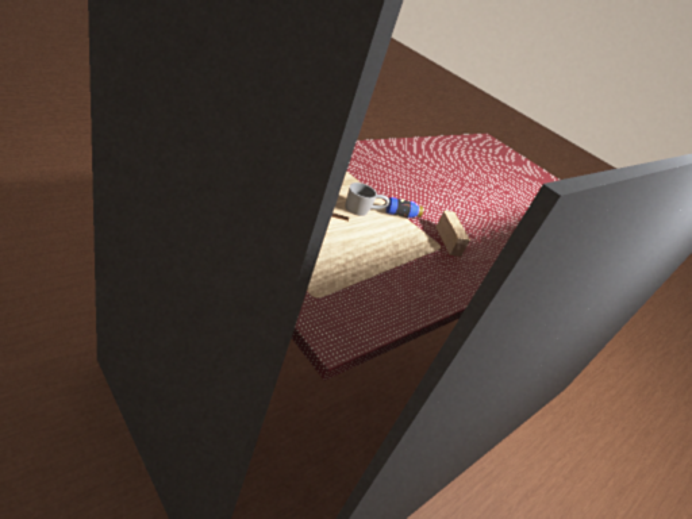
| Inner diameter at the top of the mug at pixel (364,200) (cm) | 6.5 |
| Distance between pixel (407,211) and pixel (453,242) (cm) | 14.5 |
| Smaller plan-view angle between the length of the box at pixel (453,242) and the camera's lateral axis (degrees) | 82 |
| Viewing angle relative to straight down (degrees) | 55 |
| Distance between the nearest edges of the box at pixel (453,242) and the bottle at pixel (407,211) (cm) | 4.7 |
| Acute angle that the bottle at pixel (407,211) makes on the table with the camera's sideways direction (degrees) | 6 |
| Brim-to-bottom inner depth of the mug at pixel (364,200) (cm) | 4.8 |
